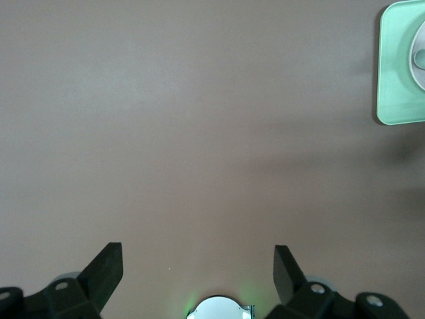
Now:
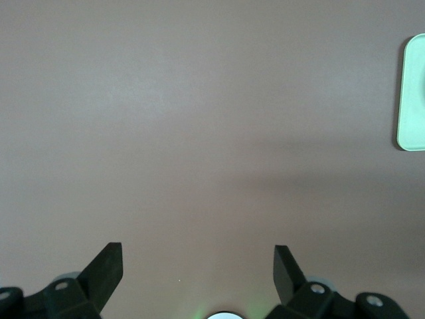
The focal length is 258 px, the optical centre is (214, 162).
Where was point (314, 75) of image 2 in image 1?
[289, 53]
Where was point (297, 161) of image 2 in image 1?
[278, 143]
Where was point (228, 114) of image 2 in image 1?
[205, 100]
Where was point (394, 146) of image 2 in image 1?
[375, 121]
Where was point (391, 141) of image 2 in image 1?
[371, 116]
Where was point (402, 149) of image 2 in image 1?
[382, 123]
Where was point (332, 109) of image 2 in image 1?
[310, 87]
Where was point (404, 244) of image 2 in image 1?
[389, 217]
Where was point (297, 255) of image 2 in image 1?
[285, 236]
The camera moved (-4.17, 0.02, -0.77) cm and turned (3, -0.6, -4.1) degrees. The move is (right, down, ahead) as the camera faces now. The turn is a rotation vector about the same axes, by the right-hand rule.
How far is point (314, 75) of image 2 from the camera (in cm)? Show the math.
In image 1: (289, 53)
Lens distortion: small
With the camera's turn undone = (289, 53) rotated by (-3, 0.6, 4.1) degrees = (297, 74)
Shift in x = 297 − 314 = -17 px
Pixels from centre = 297 − 214 = 83 px
Depth = (focal length × move right − pixels from centre × move ahead) / shift = (258 × (-4.17) − 83 × (-0.77)) / (-17) = (-1075.86 − (-63.91)) / (-17) = -1011.95 / (-17) = 59.5 cm
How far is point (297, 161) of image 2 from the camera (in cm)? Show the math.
In image 1: (278, 143)
Lens distortion: small
With the camera's turn undone = (278, 143) rotated by (-3, 0.6, 4.1) degrees = (281, 161)
Shift in x = 281 − 297 = -16 px
Pixels from centre = 281 − 214 = 67 px
Depth = (focal length × move right − pixels from centre × move ahead) / shift = (258 × (-4.17) − 67 × (-0.77)) / (-16) = (-1075.86 − (-51.59)) / (-16) = -1024.27 / (-16) = 64.0 cm
